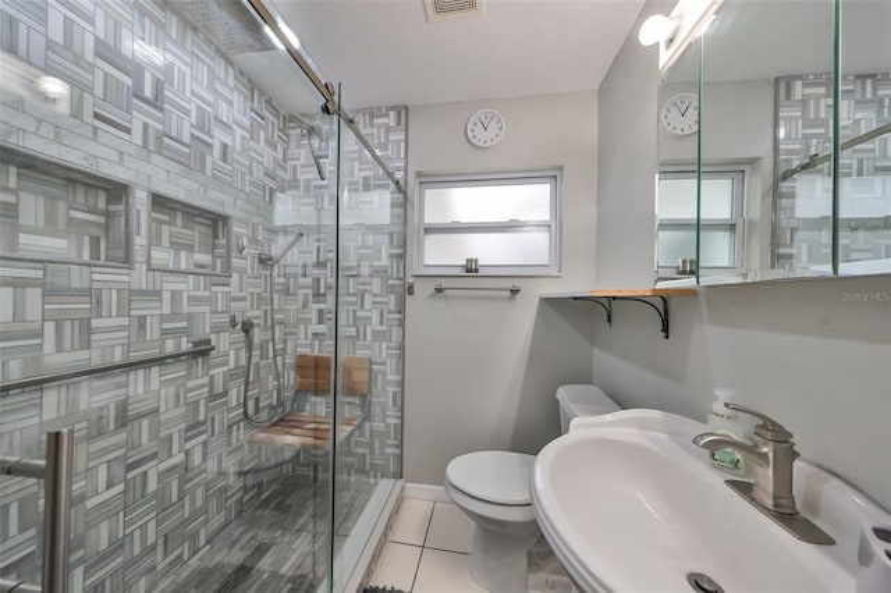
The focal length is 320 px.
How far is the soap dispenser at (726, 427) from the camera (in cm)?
76.6
